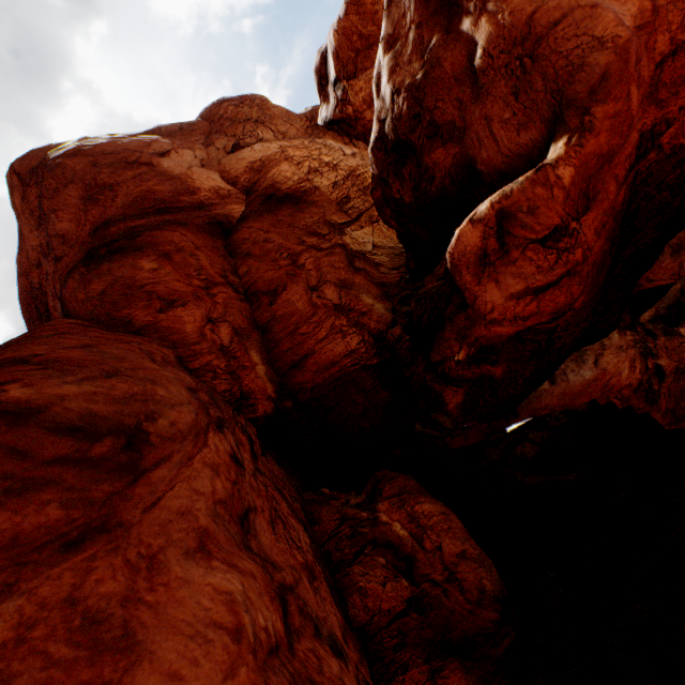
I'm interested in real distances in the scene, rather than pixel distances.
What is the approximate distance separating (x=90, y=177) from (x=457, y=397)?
64.6 ft

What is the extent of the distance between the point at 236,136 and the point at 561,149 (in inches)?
887

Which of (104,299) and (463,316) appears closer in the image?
(463,316)

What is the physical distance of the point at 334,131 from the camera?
2694cm

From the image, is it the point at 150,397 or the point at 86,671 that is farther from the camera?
the point at 150,397

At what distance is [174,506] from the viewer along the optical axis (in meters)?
8.15

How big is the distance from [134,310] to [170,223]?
457 cm

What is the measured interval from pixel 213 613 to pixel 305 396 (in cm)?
1012

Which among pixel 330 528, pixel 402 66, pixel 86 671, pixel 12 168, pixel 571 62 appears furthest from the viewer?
pixel 12 168

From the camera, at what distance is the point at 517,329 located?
9234mm

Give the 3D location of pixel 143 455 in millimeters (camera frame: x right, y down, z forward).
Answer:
(-4941, 2810, 8523)

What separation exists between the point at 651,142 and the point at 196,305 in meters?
15.4

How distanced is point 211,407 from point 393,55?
12423mm

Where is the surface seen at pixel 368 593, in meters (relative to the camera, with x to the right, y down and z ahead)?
(0.85, 8.15, 11.12)

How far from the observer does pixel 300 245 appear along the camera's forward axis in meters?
16.3

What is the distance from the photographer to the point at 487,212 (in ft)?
26.5

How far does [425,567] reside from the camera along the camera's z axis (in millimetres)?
11328

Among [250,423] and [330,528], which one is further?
[250,423]

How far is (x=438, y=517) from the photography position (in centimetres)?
1270

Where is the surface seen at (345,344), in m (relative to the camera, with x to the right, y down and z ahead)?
(0.12, 0.07, 15.30)

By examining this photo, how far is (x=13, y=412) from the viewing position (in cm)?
789

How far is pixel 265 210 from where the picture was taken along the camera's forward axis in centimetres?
1702

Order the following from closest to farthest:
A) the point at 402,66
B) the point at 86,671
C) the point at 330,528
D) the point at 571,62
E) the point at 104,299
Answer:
the point at 86,671 < the point at 571,62 < the point at 402,66 < the point at 330,528 < the point at 104,299
